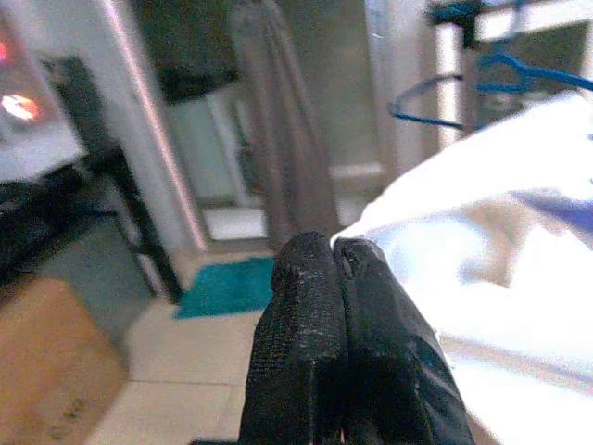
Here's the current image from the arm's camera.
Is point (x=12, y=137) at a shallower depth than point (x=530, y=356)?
No
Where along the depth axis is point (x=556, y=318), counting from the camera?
Looks like 3.5 inches.
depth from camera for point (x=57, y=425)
Roughly 35.6 inches.
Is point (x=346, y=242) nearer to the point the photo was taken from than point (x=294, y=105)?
Yes
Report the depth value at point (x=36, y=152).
Its depth is about 36.2 inches.
